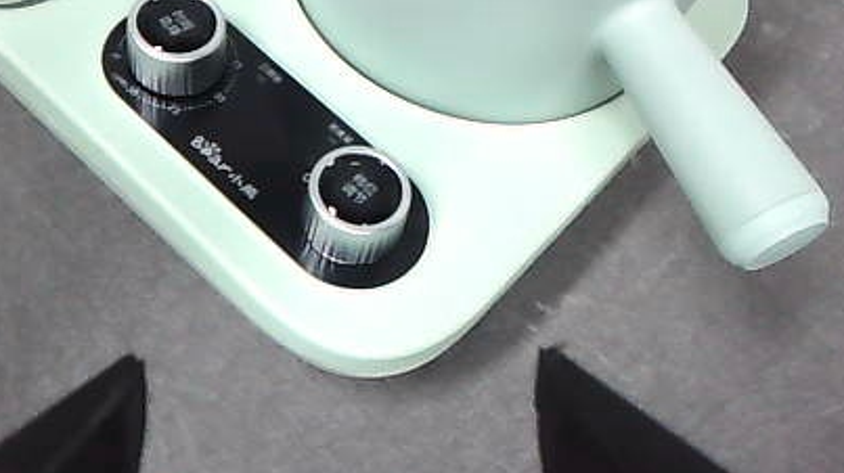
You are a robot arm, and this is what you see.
Input: Is the knob located at x=176, y=26 rightward of where the gripper currently is?
(A) Yes (B) No
Output: B
Input: The knob located at x=176, y=26 is how far from the camera?
(A) 0.317 meters (B) 1.667 meters (C) 0.958 meters (D) 0.551 meters
Output: A
